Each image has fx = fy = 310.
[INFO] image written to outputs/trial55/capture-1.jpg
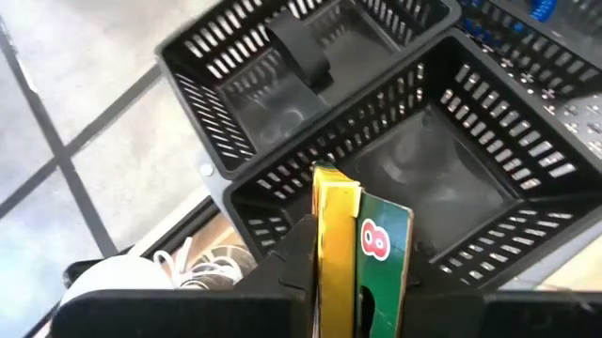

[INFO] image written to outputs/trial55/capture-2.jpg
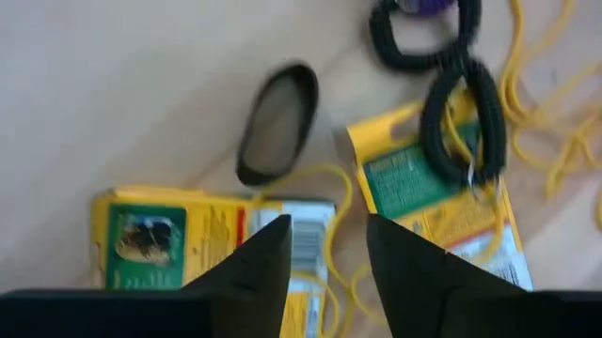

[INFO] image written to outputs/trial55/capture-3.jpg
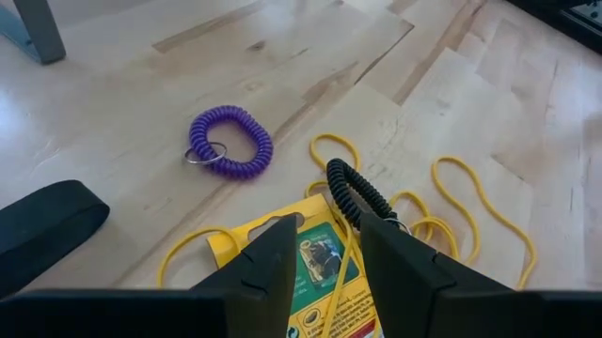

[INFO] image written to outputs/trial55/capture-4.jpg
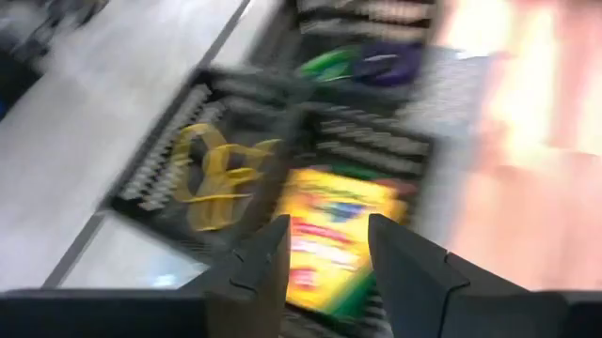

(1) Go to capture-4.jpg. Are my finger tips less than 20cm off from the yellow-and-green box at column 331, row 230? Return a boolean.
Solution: True
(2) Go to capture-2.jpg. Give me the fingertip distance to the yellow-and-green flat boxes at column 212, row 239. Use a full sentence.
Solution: The yellow-and-green flat boxes at column 212, row 239 sits 5.6cm from the gripper's fingertips.
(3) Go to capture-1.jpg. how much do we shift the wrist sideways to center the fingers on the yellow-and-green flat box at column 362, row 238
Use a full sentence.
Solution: To line the gripper up with the yellow-and-green flat box at column 362, row 238, it needs to move 0.4cm right.
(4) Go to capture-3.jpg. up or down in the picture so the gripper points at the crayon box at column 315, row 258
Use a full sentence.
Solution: Going by the hand-eye camera, the hand must shift toward the crayon box at column 315, row 258 down.
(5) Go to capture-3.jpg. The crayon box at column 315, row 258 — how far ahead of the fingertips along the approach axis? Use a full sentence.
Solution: In the gripper's forward direction, the gap from the tips to the crayon box at column 315, row 258 measures 3.5cm.
